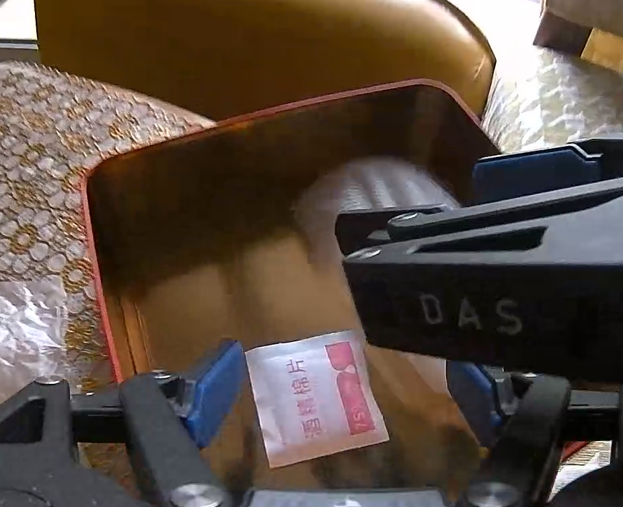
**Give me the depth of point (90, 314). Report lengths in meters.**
approx. 0.230 meters

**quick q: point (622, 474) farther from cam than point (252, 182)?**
nope

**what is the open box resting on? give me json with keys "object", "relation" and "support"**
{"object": "open box", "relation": "on", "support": "patterned tablecloth"}

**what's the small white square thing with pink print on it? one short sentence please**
it's a sealed sachet that looks like an alcohol wipe packet.

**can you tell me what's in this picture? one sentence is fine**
a gripper with black and blue fingers is over an open brown box with a red rim that holds a small printed sachet, while another black gripper marked "DAS" reaches in from the right.

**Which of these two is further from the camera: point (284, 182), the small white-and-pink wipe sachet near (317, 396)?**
point (284, 182)

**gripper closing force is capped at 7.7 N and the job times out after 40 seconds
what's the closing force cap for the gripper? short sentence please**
the closing force is capped at 7.7 N.

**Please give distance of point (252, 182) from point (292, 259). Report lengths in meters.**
approx. 0.041 meters

